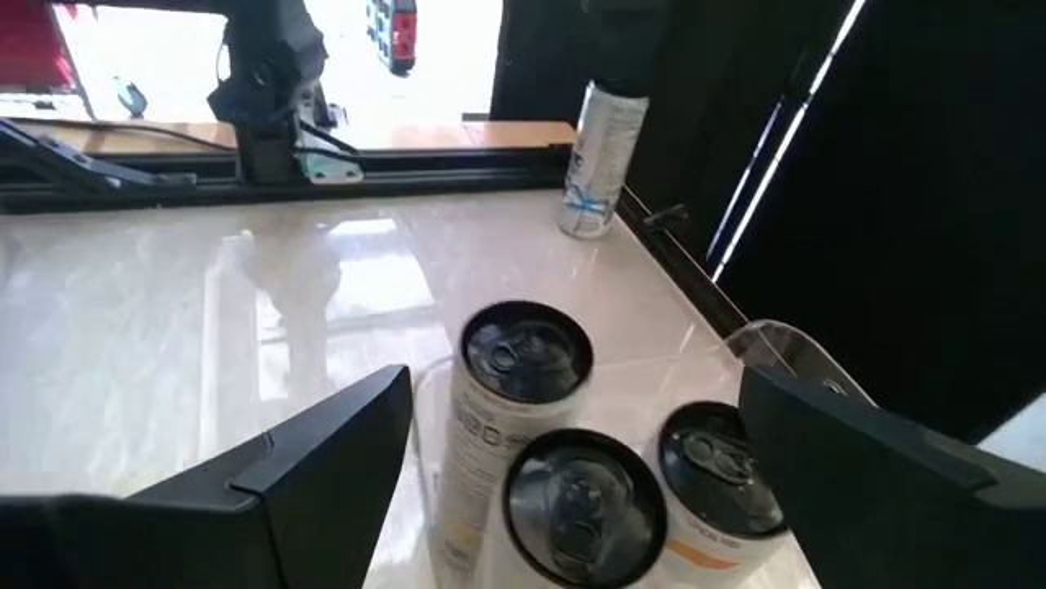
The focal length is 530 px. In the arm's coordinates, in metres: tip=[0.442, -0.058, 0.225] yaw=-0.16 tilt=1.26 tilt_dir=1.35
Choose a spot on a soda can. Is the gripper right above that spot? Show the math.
Soda can: at (728, 530)
Going straight down, the gripper lands at: (526, 547)
Offset right in the picture ≈ 0.065 m
Offset up in the picture ≈ 0.011 m
Picture right, in the arm's axes = (cos(yaw), sin(yaw)) = (cos(-0.16), sin(-0.16)) = (0.987, -0.159)
Picture up, in the arm's axes = (-sin(yaw), cos(yaw)) = (0.159, 0.987)
Move = offset right × picture right + offset up × picture up = 0.065 × (0.987, -0.159) + 0.011 × (0.159, 0.987) = (0.066, 0.001) m
Goal = tip + move = (0.442, -0.058) + (0.066, 0.001) = (0.508, -0.057) m
Distance to move = √(0.066² + 0.001²) = 0.066 m
Lined up (within 0.02 m)? 0.066 ≥ 0.02, so no
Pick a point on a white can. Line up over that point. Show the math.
White can: at (612, 113)
Going straight down, the gripper lands at: (526, 547)
Offset right in the picture ≈ 0.077 m
Offset up in the picture ≈ 0.403 m
Picture right, in the arm's axes = (cos(yaw), sin(yaw)) = (cos(-0.16), sin(-0.16)) = (0.987, -0.159)
Picture up, in the arm's axes = (-sin(yaw), cos(yaw)) = (0.159, 0.987)
Move = offset right × picture right + offset up × picture up = 0.077 × (0.987, -0.159) + 0.403 × (0.159, 0.987) = (0.140, 0.386) m
Goal = tip + move = (0.442, -0.058) + (0.140, 0.386) = (0.582, 0.328) m
Distance to move = √(0.140² + 0.386²) = 0.411 m
Lined up already (within 0.02 m)? 0.411 ≥ 0.02, so no
